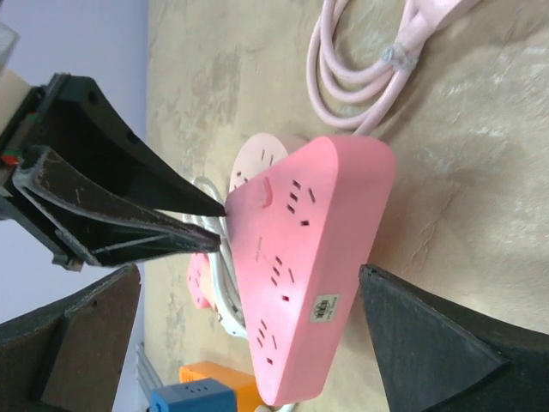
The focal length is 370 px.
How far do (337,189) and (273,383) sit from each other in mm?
110

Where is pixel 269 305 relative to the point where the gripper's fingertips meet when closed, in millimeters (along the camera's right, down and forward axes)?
(7, 24, 48)

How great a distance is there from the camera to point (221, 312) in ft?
0.972

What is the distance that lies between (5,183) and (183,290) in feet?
1.204

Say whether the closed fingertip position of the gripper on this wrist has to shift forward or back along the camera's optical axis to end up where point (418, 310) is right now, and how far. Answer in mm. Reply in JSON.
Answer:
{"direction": "back", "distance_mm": 49}

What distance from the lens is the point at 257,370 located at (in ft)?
0.680

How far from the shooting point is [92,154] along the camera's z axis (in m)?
0.204

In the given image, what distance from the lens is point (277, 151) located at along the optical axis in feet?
0.821

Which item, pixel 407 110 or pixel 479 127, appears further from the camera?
pixel 407 110

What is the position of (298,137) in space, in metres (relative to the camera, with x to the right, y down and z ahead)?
(0.018, -0.051, 0.279)

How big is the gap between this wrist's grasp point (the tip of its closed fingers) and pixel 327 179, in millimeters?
50

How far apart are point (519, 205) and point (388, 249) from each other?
71 mm

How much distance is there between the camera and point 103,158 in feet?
0.678

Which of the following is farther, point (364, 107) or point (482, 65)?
point (364, 107)

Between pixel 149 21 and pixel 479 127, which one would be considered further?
pixel 149 21

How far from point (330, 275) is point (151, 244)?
0.127 metres

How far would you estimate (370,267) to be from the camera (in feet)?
0.457

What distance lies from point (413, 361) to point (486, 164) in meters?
0.104

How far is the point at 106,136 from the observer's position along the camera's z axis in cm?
19.7

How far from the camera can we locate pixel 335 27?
251 mm

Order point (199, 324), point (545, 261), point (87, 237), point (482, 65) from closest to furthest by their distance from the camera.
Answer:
point (545, 261) → point (482, 65) → point (87, 237) → point (199, 324)

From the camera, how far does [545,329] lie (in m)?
0.146

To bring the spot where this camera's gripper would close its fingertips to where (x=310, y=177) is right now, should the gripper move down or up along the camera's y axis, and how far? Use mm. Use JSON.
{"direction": "up", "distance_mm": 40}

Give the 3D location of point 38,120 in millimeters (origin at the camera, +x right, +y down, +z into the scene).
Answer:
(-115, -42, 175)

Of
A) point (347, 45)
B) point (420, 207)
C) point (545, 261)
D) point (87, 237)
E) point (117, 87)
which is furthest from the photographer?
point (117, 87)

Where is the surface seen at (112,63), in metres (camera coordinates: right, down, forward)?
(-0.306, -0.268, 0.689)

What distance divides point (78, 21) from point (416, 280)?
0.733 metres
